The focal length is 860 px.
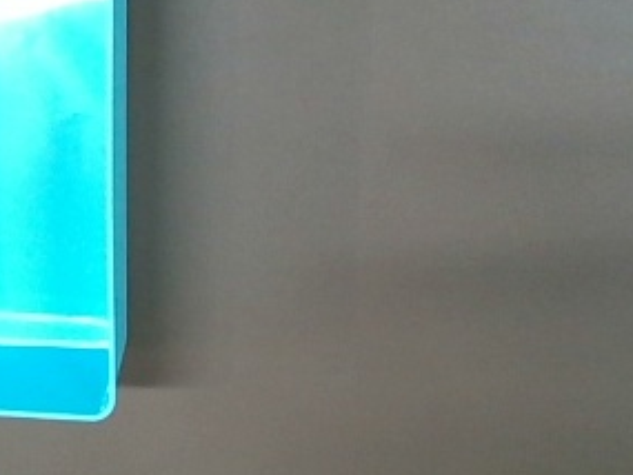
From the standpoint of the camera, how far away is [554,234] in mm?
615

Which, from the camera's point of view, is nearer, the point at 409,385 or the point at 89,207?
the point at 89,207

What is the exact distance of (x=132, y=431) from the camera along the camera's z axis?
631mm

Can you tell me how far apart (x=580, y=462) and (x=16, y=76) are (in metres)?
0.490

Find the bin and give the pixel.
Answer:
(125, 158)

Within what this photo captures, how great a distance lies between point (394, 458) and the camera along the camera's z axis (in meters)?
0.646

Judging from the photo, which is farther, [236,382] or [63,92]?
[236,382]

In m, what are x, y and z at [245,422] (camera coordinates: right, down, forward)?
(-0.054, 0.136, 0.634)

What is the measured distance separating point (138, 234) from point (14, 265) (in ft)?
0.308

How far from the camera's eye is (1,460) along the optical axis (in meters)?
0.630

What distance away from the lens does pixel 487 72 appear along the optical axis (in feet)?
1.929

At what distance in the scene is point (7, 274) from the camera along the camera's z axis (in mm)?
601

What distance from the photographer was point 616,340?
635mm

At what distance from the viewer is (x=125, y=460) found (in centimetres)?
63.5

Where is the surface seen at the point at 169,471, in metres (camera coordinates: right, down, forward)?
(-0.110, 0.174, 0.639)

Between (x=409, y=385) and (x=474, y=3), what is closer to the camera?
(x=474, y=3)

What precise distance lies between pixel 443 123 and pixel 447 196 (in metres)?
0.051

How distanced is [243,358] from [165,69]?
0.696 ft
